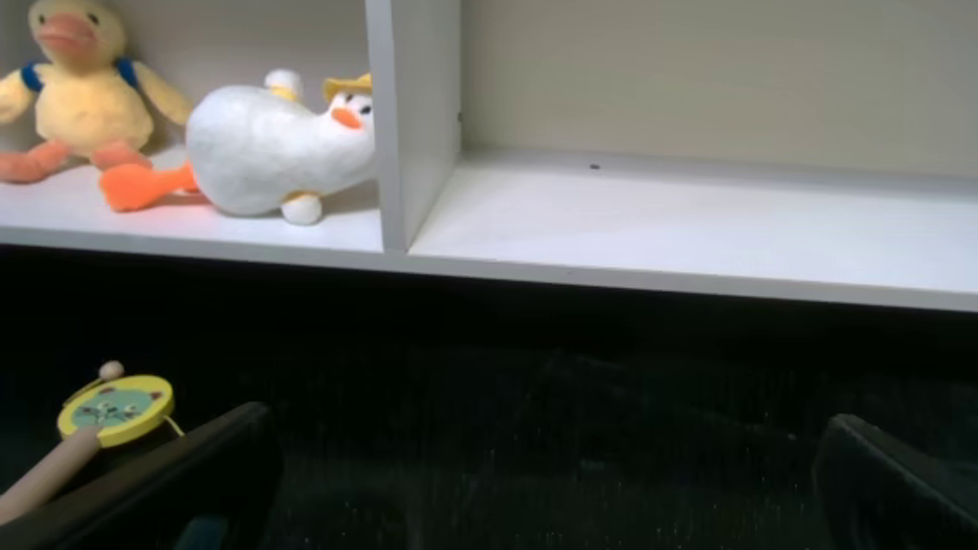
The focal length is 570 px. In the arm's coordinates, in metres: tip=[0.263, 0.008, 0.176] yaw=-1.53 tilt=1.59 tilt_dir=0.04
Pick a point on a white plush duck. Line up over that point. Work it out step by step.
White plush duck: at (278, 156)
Spot straight below the gripper: below the picture
Offset right in the picture ≈ -0.154 m
Offset up in the picture ≈ 0.224 m
Picture right, in the arm's axes = (cos(yaw), sin(yaw)) = (cos(-1.53), sin(-1.53)) = (0.041, -0.999)
Picture up, in the arm's axes = (-sin(yaw), cos(yaw)) = (0.999, 0.041)
Move = offset right · picture right + offset up · picture up = -0.154 · (0.041, -0.999) + 0.224 · (0.999, 0.041) = (0.217, 0.163) m
Target = tip + move = (0.263, 0.008) + (0.217, 0.163) = (0.480, 0.171) m
Length of the move = √(0.217² + 0.163²) = 0.271 m
Lined up before the move (within 0.02 m)? 0.271 ≥ 0.02, so no
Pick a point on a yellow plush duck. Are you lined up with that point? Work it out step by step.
Yellow plush duck: at (94, 119)
Spot straight below the gripper: below the picture
Offset right in the picture ≈ -0.311 m
Offset up in the picture ≈ 0.296 m
Picture right, in the arm's axes = (cos(yaw), sin(yaw)) = (cos(-1.53), sin(-1.53)) = (0.041, -0.999)
Picture up, in the arm's axes = (-sin(yaw), cos(yaw)) = (0.999, 0.041)
Move = offset right · picture right + offset up · picture up = -0.311 · (0.041, -0.999) + 0.296 · (0.999, 0.041) = (0.283, 0.323) m
Target = tip + move = (0.263, 0.008) + (0.283, 0.323) = (0.546, 0.331) m
Length of the move = √(0.283² + 0.323²) = 0.429 m
Lined up (within 0.02 m)? 0.429 ≥ 0.02, so no
